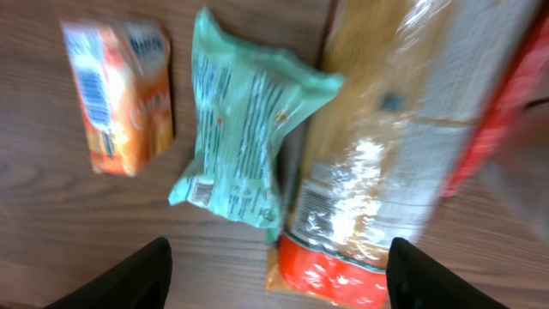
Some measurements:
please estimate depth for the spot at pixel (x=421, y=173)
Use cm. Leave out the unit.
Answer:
15
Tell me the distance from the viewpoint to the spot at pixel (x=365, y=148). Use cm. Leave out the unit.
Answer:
14
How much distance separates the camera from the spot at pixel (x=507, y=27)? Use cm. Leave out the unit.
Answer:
12
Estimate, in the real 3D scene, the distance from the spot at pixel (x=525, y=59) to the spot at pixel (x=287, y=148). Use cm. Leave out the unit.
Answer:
13
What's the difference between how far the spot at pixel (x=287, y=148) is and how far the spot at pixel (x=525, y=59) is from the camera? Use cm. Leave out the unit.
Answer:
6
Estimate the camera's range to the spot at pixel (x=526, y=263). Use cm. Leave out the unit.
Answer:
20
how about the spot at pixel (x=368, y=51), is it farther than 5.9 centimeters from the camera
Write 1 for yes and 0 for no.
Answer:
1
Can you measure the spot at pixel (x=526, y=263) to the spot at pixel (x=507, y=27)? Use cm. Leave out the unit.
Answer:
18
